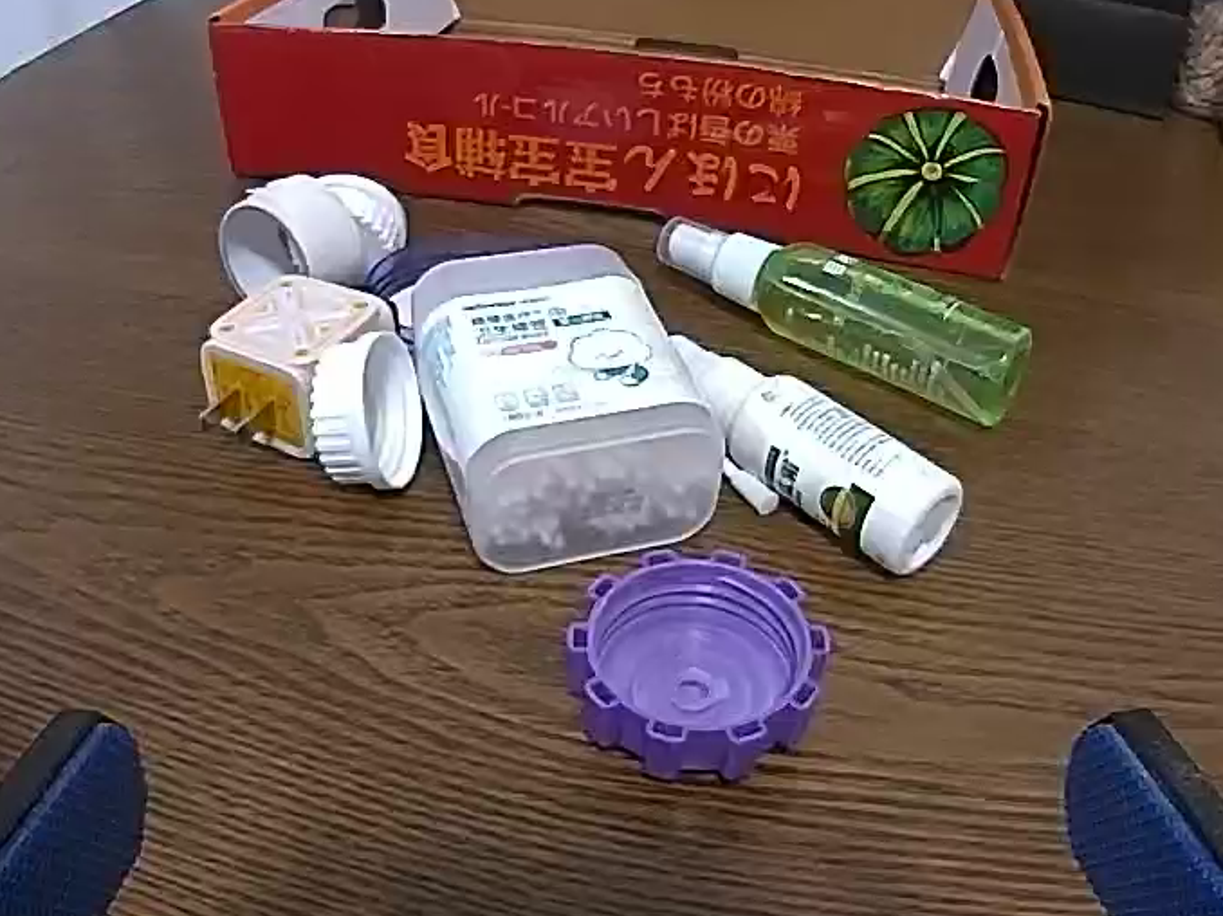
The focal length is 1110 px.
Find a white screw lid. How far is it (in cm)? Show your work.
Pixel: (368, 410)
Edges: (362, 337), (370, 488)
Size in the image = √((370 − 362)² + (488 − 337)²) = 151 px
Actual size ≈ 3.8 cm
Depth = focal length × actual size / size in the image = 1110 × 3.8 / 151 = 27.9 cm
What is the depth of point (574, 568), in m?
0.27
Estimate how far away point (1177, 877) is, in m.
0.08
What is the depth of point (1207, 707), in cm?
23.4
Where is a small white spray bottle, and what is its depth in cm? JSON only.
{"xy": [834, 455], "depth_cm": 27.1}
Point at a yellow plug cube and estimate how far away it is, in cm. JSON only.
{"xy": [287, 370], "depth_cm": 28.3}
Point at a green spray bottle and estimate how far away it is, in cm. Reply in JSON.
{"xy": [864, 325], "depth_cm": 33.0}
